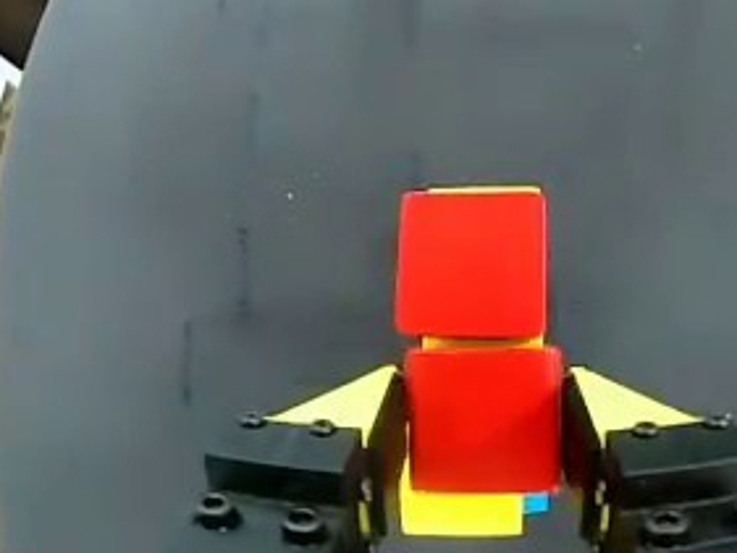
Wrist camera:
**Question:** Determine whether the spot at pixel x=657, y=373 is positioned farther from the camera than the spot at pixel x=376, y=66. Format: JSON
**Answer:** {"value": false}

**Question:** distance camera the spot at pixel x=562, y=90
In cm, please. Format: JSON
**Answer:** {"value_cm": 23.1}

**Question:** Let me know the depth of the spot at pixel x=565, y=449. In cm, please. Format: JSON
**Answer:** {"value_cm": 10.2}

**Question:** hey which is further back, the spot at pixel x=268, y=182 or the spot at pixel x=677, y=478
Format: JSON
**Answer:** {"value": "spot at pixel x=268, y=182"}

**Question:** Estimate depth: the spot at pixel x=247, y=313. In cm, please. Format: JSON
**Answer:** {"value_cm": 25.7}

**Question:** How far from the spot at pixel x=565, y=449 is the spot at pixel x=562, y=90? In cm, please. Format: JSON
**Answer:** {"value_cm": 18.4}

